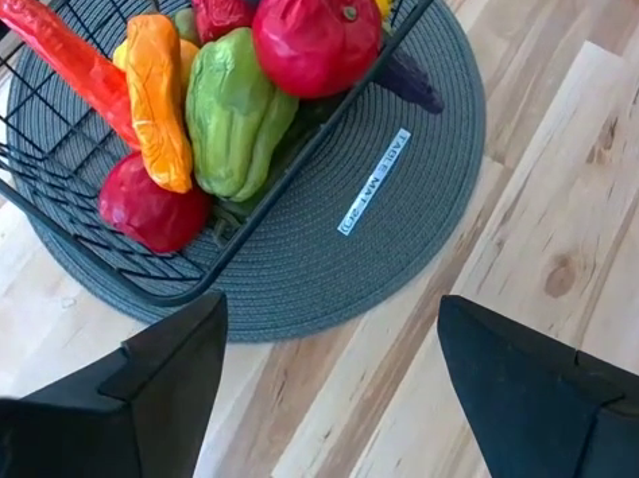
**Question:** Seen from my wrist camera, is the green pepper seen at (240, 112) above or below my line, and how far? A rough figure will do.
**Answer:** up 4 cm

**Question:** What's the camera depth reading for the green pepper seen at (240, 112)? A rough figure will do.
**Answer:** approx. 25 cm

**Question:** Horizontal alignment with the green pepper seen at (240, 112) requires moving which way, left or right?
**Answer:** left

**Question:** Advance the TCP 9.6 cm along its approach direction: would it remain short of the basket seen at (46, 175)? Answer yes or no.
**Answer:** yes

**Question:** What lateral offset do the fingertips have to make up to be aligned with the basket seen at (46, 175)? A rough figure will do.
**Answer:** left 20 cm

